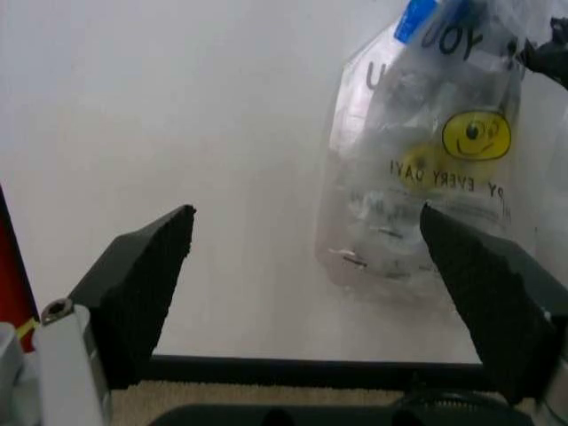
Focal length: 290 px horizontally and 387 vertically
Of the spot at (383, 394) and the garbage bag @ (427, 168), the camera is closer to the garbage bag @ (427, 168).
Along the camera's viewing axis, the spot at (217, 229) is 527 mm out.
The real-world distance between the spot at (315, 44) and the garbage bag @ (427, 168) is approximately 219 mm.
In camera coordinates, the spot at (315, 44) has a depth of 440 mm.
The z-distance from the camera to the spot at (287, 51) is 444 mm.
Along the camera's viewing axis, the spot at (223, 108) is 470 mm out.
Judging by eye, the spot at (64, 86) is 471 mm from the camera.
